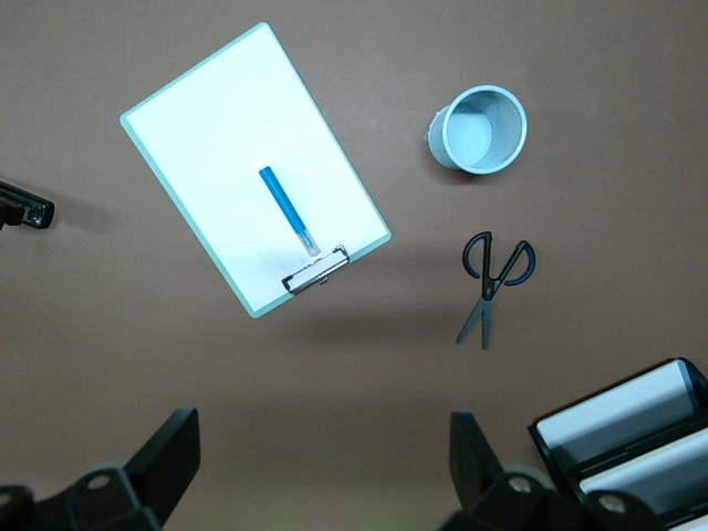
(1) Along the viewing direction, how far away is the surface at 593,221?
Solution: 0.57 m or so.
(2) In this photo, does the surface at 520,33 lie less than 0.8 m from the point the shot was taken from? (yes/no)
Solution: Yes.
